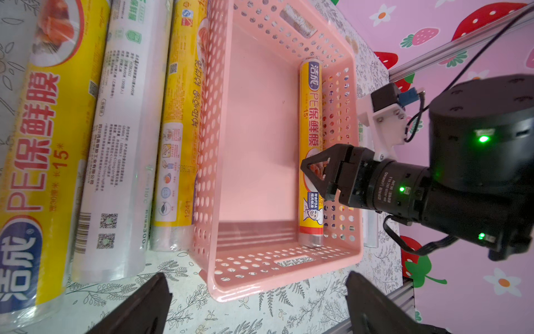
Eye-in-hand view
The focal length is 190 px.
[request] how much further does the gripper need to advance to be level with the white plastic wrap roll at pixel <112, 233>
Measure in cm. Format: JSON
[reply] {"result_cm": 4.2}
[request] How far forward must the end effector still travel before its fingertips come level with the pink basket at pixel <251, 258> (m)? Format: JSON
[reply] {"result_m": 0.093}
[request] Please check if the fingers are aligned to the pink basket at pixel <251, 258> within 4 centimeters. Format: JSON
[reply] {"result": false}
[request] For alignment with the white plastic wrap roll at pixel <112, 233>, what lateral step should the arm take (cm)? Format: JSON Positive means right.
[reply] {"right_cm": -11.1}
